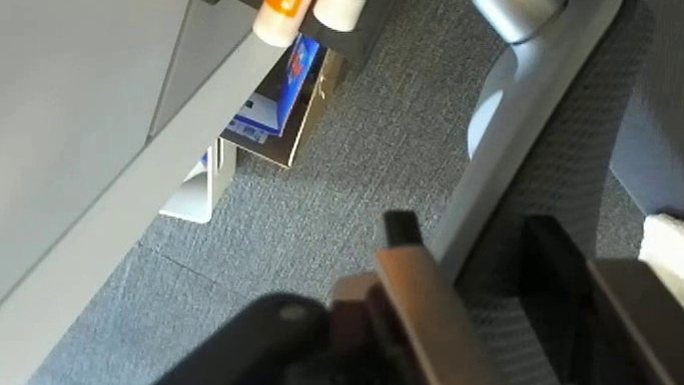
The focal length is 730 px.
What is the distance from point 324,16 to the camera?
28.6 centimetres

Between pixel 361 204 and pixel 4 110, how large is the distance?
128.7cm

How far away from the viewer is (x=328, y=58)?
3.459ft

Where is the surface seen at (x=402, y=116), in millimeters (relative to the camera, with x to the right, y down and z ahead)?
(109, -138, 1334)

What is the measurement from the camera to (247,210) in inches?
60.83

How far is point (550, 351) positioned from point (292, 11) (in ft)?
0.595

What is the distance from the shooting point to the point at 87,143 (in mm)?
271

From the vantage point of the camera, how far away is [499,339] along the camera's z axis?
0.520 ft

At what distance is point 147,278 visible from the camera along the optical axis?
1.746 m

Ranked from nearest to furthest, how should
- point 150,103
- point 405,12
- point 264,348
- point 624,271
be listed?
point 264,348 < point 624,271 < point 150,103 < point 405,12

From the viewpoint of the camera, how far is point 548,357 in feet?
0.519

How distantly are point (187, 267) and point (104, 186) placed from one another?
1.396 m

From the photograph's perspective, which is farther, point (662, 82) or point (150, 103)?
point (662, 82)

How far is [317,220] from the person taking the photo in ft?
4.982

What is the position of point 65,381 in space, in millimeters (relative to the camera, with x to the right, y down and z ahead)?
(-773, 527, 2083)

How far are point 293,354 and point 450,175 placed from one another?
4.249 ft

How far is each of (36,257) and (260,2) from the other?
13.6 centimetres

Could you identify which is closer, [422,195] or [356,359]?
[356,359]

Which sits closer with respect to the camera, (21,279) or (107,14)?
(107,14)

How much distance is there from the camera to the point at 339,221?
1.506 meters

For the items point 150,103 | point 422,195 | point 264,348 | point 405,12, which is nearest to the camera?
point 264,348

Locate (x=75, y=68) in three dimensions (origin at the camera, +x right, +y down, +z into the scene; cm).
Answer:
(-8.1, -3.8, 22.2)

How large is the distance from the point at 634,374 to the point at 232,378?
5.9cm
